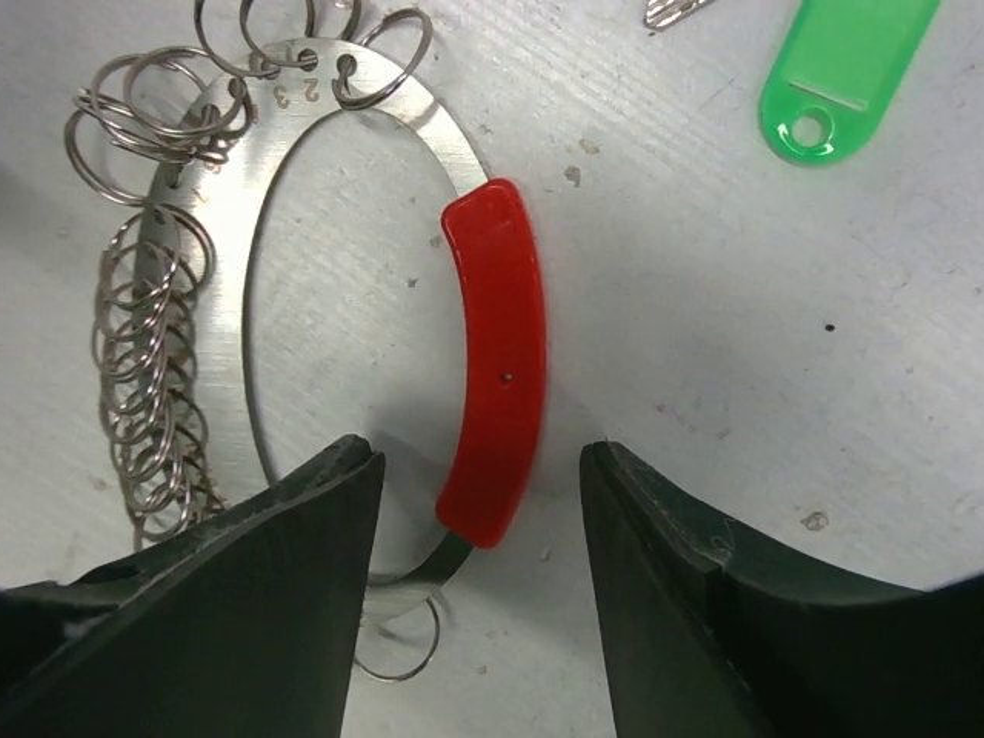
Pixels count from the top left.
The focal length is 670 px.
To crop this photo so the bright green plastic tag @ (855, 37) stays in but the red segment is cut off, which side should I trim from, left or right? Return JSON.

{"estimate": "left"}

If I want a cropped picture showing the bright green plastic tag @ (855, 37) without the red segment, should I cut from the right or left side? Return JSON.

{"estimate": "left"}

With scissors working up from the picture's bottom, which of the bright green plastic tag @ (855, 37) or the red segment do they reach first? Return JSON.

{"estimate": "the red segment"}

